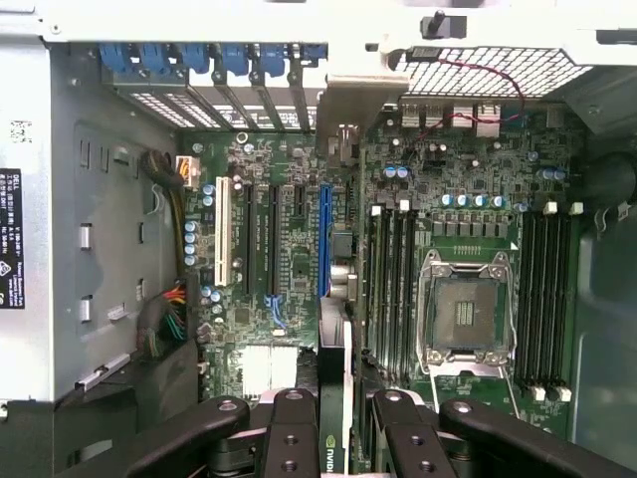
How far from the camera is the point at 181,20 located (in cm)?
16.6

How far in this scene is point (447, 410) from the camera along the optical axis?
0.098m

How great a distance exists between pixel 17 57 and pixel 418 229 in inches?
10.57

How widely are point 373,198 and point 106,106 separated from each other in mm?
195

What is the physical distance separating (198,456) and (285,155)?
258mm

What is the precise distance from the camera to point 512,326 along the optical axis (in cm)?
31.3

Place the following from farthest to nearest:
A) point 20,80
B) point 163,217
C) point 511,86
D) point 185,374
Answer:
point 163,217, point 185,374, point 511,86, point 20,80

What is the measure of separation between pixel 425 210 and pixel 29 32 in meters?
0.266

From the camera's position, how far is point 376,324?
320 mm

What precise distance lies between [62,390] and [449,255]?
0.271 metres

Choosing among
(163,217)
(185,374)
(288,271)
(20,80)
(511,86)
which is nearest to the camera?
(20,80)

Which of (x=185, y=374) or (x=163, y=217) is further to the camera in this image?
(x=163, y=217)

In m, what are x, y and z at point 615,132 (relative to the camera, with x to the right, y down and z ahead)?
(0.199, -0.074, 0.259)

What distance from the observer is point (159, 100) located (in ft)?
0.771

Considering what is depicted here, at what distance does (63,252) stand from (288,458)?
16.4 centimetres

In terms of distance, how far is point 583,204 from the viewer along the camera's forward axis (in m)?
0.308

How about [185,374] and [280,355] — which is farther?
[280,355]

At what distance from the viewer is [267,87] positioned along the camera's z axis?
0.699 feet

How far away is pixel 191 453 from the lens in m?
0.087

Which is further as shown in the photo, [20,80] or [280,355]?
[280,355]

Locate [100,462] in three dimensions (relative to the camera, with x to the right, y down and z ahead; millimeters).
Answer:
(-43, 43, 76)

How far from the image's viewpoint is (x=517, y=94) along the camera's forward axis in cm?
26.8

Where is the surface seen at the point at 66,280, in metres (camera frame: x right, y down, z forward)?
(-0.122, 0.018, 0.188)
